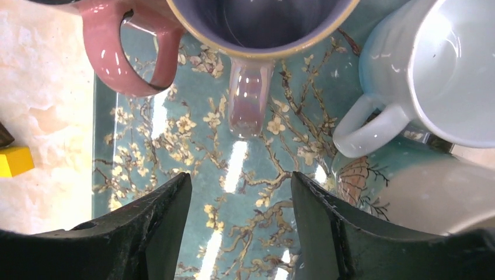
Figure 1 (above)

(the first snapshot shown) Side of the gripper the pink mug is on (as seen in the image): left
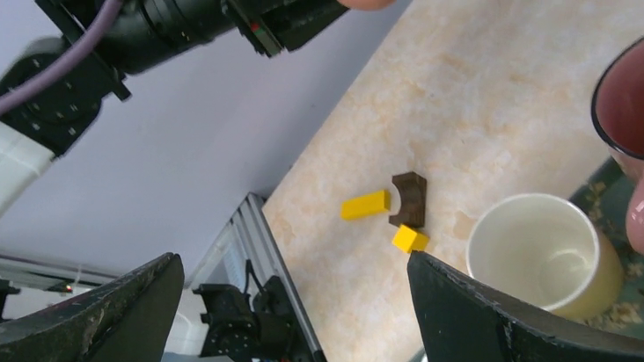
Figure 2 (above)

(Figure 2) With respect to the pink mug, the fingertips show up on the left side of the frame.
